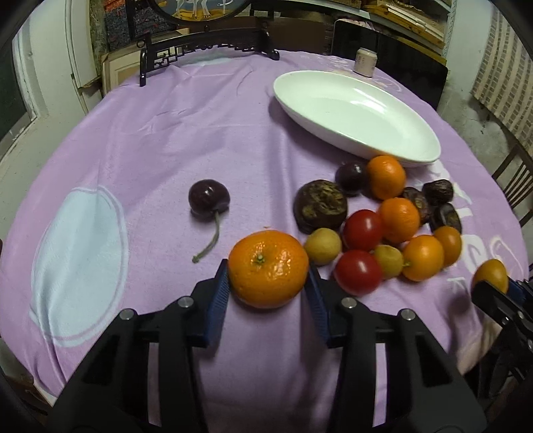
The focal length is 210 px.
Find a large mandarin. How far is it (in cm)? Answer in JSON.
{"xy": [268, 268], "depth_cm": 9.8}
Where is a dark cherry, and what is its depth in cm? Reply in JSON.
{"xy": [209, 199], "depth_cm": 13.5}
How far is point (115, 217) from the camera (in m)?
0.134
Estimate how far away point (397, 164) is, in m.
0.152
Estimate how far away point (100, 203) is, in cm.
14.2
